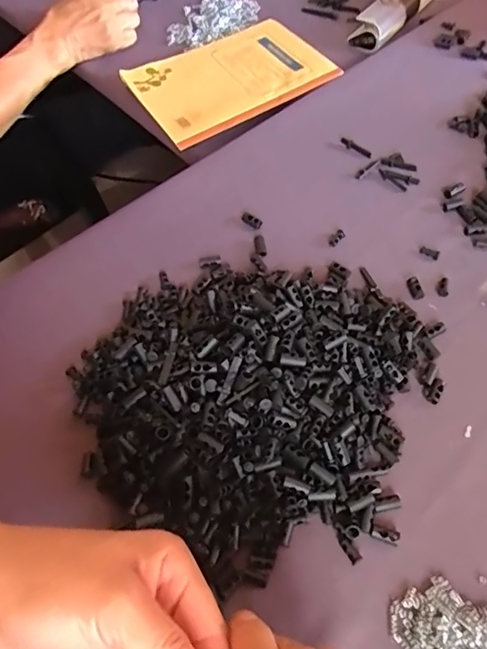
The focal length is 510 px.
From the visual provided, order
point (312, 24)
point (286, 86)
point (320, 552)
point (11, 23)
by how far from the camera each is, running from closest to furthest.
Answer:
point (320, 552)
point (286, 86)
point (312, 24)
point (11, 23)

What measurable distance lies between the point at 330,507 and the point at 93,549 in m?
0.17

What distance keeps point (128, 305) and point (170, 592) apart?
0.24 meters

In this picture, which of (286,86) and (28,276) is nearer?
(28,276)

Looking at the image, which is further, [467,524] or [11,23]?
[11,23]

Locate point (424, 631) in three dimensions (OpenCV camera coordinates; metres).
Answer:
(0.107, 0.181, 0.294)

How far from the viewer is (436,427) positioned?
1.190 ft

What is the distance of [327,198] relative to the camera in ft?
1.56

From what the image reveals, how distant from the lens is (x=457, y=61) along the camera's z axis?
1.934 ft

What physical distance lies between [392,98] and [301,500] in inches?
17.17

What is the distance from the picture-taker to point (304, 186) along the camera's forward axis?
18.97 inches

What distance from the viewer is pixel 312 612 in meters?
0.30

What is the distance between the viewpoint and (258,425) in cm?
33.8

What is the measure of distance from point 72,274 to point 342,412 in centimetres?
25.3

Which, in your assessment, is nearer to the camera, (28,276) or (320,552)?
(320,552)

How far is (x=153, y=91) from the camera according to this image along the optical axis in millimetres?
582

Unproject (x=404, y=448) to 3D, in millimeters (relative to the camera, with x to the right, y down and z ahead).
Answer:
(113, 87, 354)

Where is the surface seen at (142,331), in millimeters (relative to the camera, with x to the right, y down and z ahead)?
(-76, 5, 384)

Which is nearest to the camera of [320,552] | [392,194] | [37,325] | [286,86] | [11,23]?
[320,552]

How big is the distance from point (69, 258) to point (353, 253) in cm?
24.4

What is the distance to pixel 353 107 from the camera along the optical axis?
54.0 cm

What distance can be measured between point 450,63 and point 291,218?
30.8 centimetres

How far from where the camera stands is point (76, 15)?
0.60 meters
